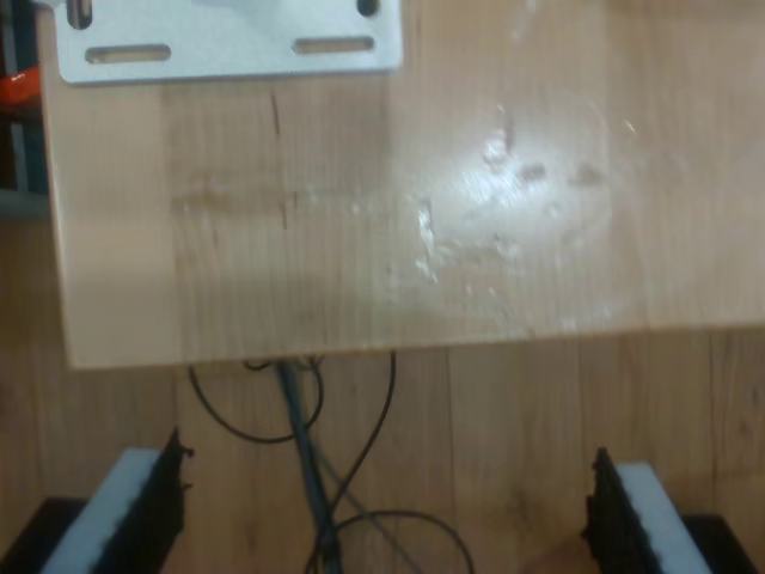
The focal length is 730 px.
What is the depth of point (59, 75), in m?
0.268
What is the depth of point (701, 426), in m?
1.172
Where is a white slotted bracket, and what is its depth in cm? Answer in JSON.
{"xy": [228, 41], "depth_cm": 26.8}
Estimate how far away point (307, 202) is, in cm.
28.4
